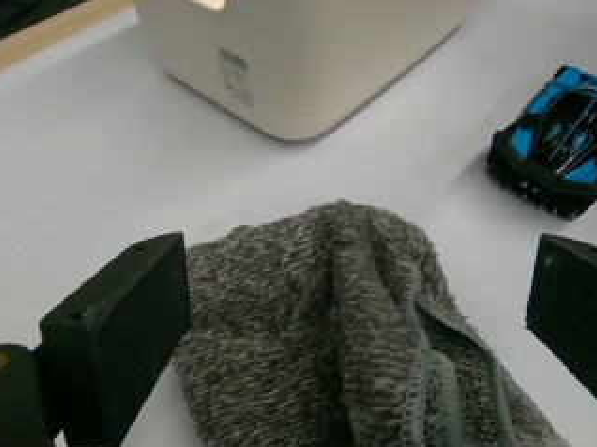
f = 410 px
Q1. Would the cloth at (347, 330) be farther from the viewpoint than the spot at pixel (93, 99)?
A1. No

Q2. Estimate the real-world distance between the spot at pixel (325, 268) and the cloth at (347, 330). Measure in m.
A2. Around 0.049 m, point to point.

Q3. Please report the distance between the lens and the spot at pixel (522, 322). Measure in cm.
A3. 20.3 cm, roughly.

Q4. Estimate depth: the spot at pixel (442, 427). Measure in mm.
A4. Roughly 103 mm from the viewpoint.

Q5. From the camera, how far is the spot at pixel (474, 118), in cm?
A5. 29.5 cm or so.

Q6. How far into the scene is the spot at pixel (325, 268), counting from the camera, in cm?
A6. 17.4 cm, roughly.

